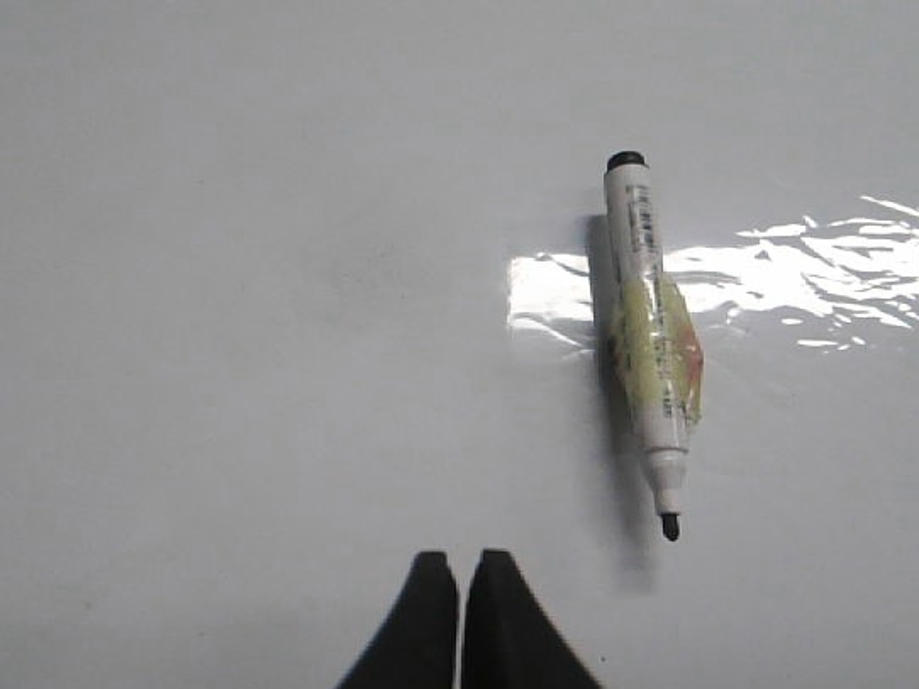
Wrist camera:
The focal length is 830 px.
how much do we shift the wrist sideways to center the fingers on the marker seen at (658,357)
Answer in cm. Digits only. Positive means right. 6.2
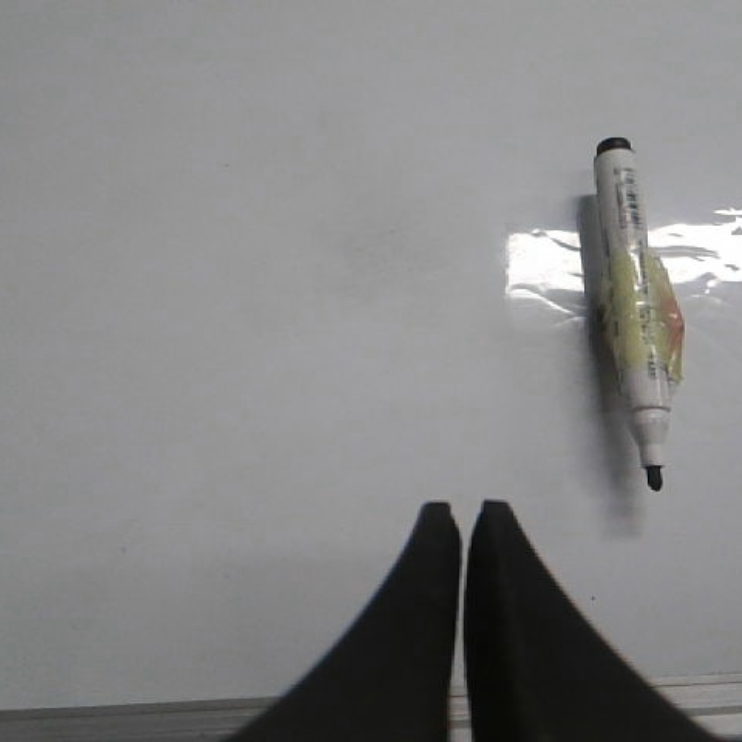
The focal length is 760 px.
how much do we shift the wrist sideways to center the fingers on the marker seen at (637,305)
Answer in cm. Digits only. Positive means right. 6.0
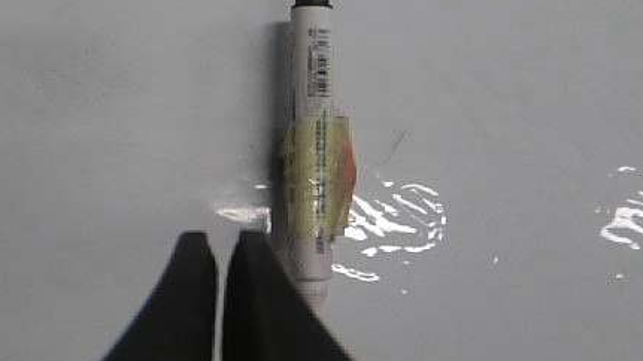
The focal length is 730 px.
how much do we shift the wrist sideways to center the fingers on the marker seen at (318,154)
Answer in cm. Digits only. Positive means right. 3.6
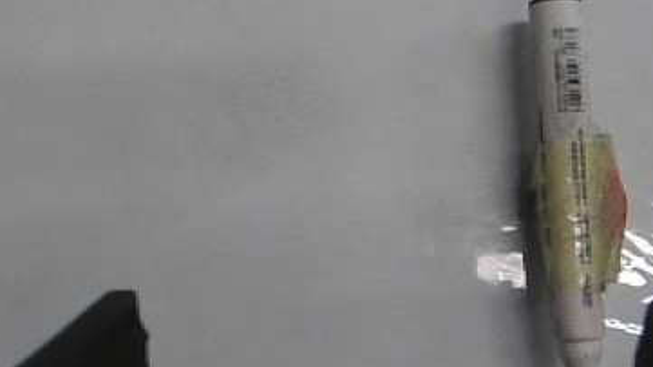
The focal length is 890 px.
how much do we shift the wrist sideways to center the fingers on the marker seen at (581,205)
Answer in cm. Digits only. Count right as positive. 5.7
